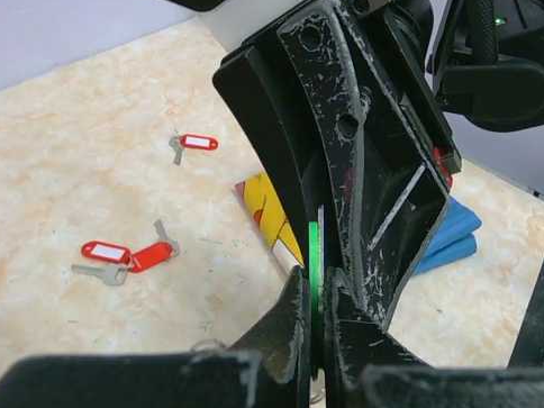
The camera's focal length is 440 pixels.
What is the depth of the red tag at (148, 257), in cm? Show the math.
True size ~ 4.3 cm
Endpoints: (131, 266), (171, 246)
Size in pixels = sqrt((171 - 131)**2 + (266 - 246)**2) = 45 px
Depth = focal length * true size / size in pixels = 440 * 4.3 / 45 = 42.0 cm
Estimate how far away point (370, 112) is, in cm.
17.0
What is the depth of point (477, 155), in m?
0.741
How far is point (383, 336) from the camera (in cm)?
9.1
